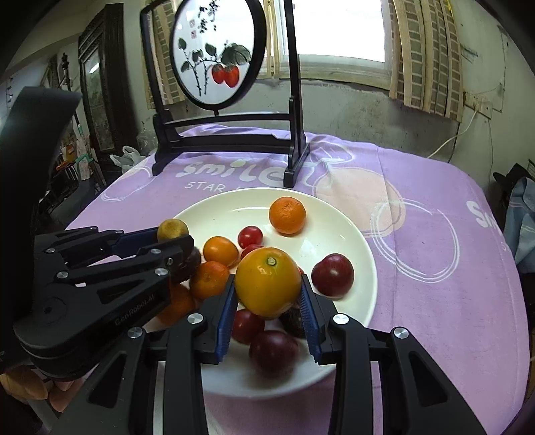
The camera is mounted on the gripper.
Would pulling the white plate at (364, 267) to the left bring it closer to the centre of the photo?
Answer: yes
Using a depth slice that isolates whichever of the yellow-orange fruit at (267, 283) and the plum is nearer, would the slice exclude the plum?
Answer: yes
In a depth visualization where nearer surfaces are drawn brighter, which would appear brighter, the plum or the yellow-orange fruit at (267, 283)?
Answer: the yellow-orange fruit
